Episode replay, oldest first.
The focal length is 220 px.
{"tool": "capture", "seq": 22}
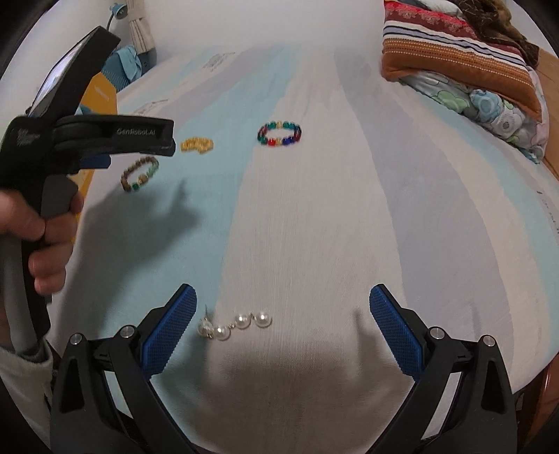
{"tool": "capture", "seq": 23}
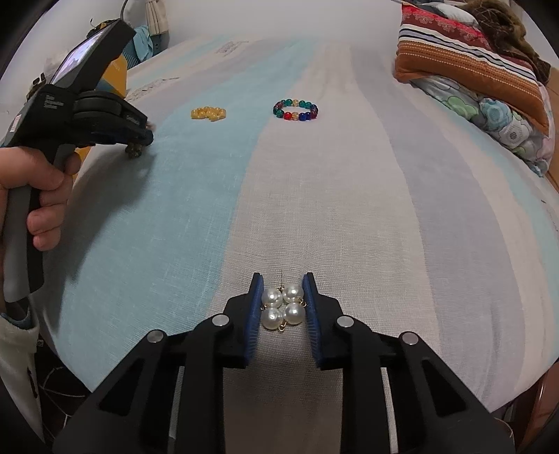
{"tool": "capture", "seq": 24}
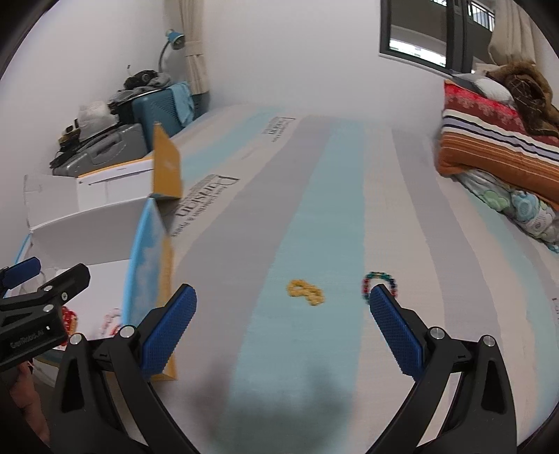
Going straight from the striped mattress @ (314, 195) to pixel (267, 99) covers 33.5 in.
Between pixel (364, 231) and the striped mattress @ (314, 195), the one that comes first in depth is pixel (364, 231).
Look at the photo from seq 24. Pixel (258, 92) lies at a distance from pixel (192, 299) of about 48.2 in.
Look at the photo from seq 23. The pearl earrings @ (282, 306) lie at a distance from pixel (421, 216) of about 5.5 in.
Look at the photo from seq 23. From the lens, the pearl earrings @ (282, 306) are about 4.4 in away.
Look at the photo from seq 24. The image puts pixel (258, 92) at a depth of 40.5 in.
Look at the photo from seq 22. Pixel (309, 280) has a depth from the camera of 6.1 in.
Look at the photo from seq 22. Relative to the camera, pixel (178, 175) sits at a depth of 9.1 in.
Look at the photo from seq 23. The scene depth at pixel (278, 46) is 27.5 in.
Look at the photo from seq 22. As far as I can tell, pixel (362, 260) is 6.5 in from the camera.
